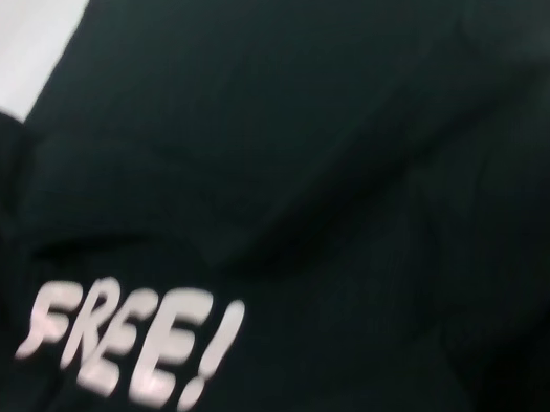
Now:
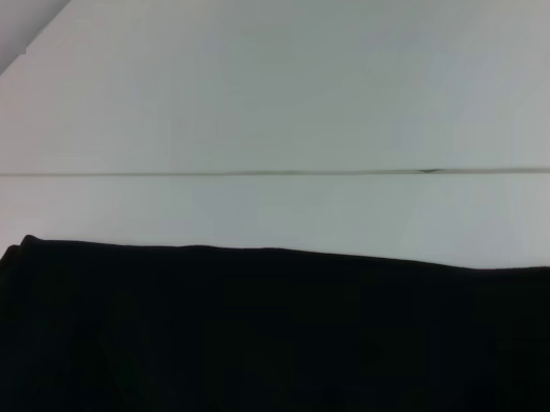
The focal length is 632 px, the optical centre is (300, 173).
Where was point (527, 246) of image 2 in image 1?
out of view
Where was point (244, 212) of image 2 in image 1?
out of view
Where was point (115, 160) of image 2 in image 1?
out of view
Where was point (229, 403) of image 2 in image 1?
out of view
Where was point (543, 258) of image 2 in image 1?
out of view
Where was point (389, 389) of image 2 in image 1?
out of view
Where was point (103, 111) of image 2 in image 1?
out of view
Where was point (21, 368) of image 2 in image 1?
[125, 26]
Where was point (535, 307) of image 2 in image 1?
out of view
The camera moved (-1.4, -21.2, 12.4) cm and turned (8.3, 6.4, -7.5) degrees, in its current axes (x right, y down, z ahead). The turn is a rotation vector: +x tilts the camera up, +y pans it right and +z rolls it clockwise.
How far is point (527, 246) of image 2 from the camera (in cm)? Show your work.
Same point in image 1: out of view, so can't triangulate
Depth: about 34.8 cm
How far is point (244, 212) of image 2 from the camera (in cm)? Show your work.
Same point in image 1: out of view, so can't triangulate
Depth: about 47.0 cm
